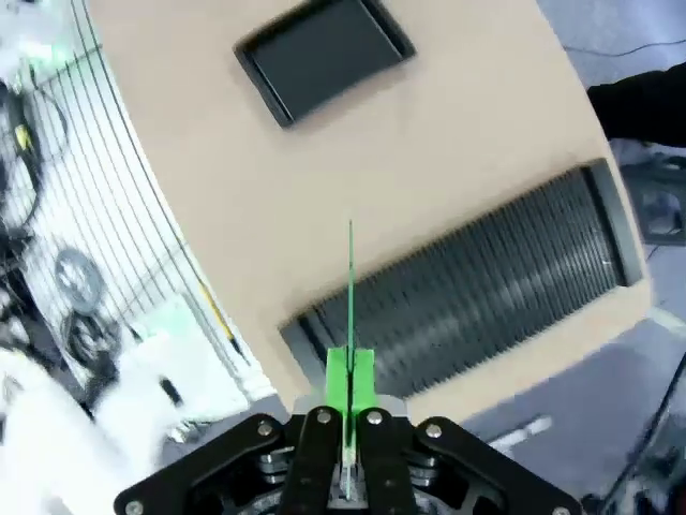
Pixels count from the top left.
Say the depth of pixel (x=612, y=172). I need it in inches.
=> 17.5 inches.
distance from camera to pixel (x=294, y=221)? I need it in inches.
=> 19.5 inches.
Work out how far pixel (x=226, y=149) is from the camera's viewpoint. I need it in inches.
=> 18.9 inches.
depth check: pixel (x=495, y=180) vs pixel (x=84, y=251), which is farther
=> Pixel (x=84, y=251).
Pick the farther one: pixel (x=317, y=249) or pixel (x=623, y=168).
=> Pixel (x=623, y=168).
